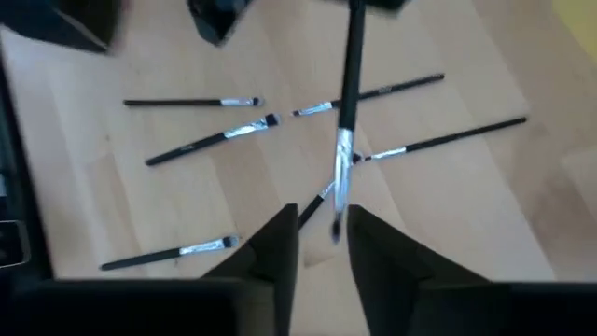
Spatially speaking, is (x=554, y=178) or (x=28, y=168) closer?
(x=554, y=178)

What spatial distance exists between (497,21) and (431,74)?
7.8 centimetres

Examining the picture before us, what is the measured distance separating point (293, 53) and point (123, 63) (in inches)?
7.08

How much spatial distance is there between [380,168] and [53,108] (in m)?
0.342

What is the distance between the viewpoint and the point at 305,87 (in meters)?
0.288

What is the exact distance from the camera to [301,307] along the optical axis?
0.261m

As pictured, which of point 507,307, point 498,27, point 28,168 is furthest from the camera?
point 28,168

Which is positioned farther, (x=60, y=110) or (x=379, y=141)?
(x=60, y=110)

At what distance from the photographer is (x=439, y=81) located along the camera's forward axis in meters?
0.273

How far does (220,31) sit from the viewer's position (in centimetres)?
17.8

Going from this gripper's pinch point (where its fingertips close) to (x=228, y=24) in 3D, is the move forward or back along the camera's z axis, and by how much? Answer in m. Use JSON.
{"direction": "forward", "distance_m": 0.076}

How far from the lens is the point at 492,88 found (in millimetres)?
266

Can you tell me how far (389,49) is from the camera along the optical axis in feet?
0.928

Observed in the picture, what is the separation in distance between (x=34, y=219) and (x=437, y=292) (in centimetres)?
38.3

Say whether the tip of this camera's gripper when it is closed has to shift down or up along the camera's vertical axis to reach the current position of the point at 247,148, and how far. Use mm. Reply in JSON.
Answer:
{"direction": "up", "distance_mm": 34}

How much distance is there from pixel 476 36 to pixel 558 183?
0.476 feet

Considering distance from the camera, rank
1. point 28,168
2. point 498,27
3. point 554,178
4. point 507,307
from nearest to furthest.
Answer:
point 507,307
point 554,178
point 498,27
point 28,168

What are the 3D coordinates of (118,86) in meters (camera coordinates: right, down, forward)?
(-0.185, -0.083, 0.313)

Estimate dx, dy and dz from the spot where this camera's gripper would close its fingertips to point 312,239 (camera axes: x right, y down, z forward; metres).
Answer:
(0.003, 0.046, 0.158)

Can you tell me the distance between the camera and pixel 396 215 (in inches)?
10.31

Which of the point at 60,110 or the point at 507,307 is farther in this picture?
the point at 60,110

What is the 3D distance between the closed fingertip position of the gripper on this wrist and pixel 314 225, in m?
0.163

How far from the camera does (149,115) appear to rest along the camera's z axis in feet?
0.996

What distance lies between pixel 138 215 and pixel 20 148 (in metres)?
0.157

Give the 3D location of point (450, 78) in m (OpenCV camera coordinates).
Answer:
(0.138, -0.079, 0.272)

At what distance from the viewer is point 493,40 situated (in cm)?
27.2

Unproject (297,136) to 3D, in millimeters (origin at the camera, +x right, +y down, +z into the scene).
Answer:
(0, -27, 282)
